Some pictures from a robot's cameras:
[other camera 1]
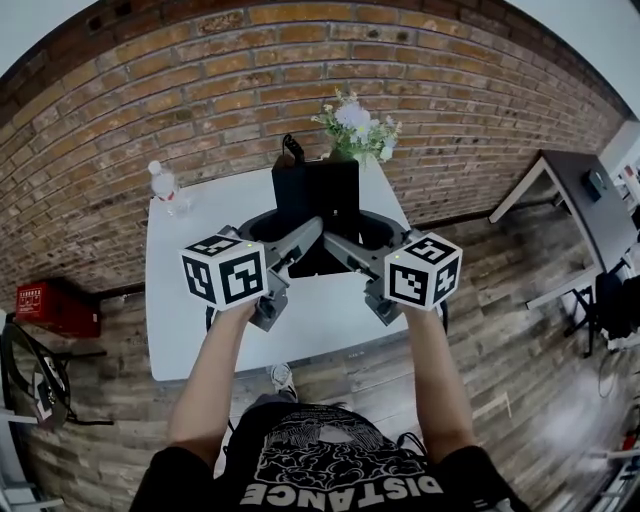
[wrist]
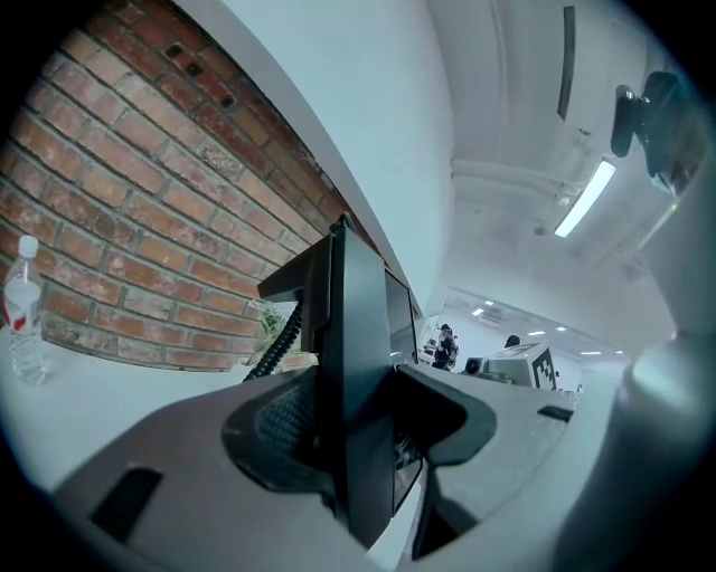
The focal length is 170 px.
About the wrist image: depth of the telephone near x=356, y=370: 73 millimetres
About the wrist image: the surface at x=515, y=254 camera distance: 2243 millimetres
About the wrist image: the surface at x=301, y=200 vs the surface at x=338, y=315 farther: the surface at x=301, y=200
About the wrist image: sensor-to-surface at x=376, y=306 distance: 92 millimetres
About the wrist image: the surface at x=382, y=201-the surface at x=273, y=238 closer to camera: the surface at x=273, y=238
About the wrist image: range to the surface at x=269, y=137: 322 millimetres
